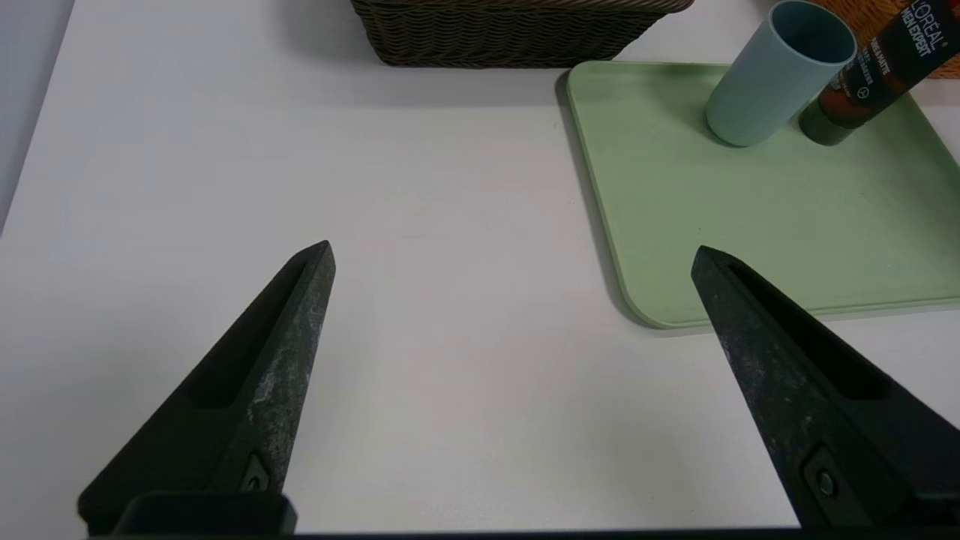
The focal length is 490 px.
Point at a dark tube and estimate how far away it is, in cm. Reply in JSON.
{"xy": [871, 75], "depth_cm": 41.4}
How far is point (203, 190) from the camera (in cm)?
35.9
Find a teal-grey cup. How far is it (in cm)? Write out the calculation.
Pixel: (772, 75)
Endpoints: (746, 44), (805, 105)
Size in pixels = √((805 − 746)² + (105 − 44)²) = 85 px
True size ≈ 6.9 cm
Distance from the camera = focal length × true size / size in pixels = 490 × 6.9 / 85 = 39.8 cm
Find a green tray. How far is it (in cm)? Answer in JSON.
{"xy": [750, 225], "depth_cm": 41.2}
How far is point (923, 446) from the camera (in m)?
0.068
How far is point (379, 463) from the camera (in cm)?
29.4
